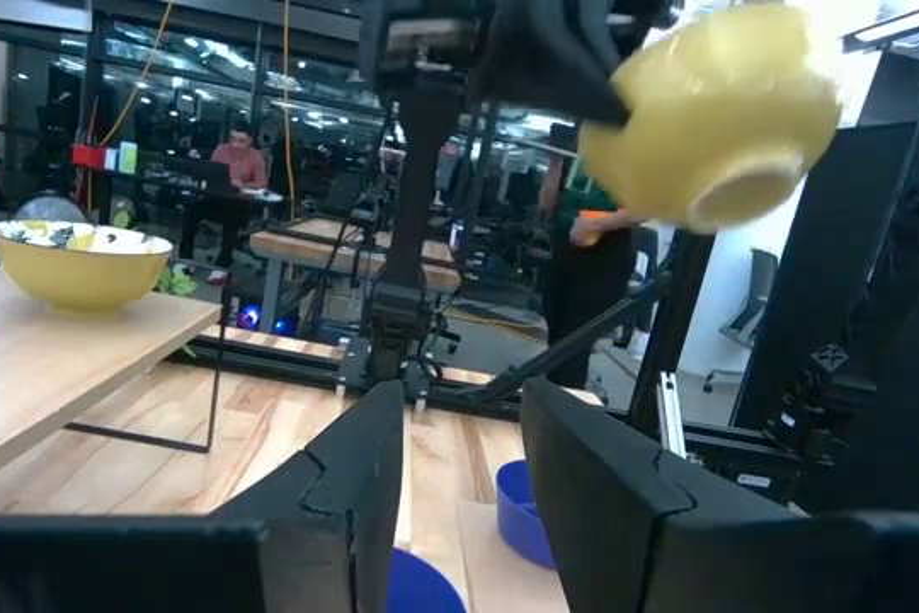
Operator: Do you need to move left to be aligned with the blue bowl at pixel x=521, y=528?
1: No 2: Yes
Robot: 1
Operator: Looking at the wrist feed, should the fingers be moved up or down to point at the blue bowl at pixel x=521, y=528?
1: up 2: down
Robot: 2
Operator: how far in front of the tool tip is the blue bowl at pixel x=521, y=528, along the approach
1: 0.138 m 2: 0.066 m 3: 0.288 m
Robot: 3
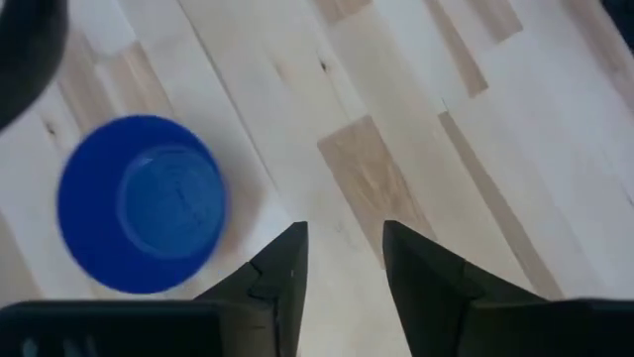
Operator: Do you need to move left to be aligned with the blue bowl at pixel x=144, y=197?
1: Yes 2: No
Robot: 1
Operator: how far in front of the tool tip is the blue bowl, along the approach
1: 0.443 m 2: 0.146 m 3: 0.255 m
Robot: 2
